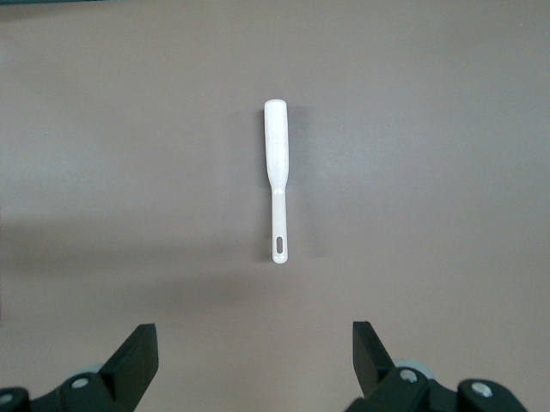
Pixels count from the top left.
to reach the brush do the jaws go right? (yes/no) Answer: Yes
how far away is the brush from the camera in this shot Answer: Around 22.3 in
